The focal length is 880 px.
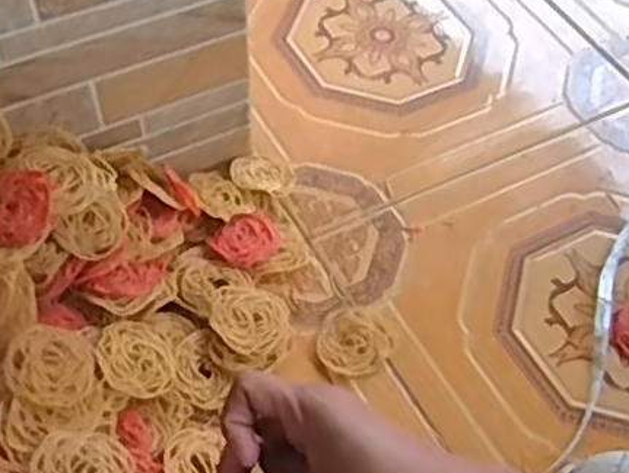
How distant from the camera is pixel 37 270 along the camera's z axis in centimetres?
63.6

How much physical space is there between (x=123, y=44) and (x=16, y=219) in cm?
15.1

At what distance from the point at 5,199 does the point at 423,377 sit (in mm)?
332

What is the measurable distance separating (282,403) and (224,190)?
371mm

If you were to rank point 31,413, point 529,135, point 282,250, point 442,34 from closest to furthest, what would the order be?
point 31,413
point 282,250
point 529,135
point 442,34

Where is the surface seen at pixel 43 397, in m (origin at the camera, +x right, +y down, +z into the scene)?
(-0.178, 0.106, 0.583)

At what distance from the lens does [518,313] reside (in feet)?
2.36

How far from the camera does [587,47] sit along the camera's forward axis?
933mm

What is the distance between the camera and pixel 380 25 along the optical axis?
94.2cm

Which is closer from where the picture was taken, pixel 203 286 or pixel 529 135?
pixel 203 286

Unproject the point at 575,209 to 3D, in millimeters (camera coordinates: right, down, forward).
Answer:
(238, -25, 789)

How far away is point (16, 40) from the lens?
1.990 ft

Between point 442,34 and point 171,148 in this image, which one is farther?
point 442,34

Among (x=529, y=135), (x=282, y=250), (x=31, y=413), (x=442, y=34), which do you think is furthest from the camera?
(x=442, y=34)

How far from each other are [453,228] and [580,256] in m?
0.11

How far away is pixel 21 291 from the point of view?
1.996 ft

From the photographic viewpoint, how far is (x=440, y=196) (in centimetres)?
79.5

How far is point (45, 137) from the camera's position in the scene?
66.9cm

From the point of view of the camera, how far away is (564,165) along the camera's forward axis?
0.81 meters

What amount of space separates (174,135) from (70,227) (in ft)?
0.45

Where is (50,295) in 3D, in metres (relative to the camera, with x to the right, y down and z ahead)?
(-0.189, 0.043, 0.640)

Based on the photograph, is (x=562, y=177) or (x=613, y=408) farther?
(x=562, y=177)

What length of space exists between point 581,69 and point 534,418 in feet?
1.38
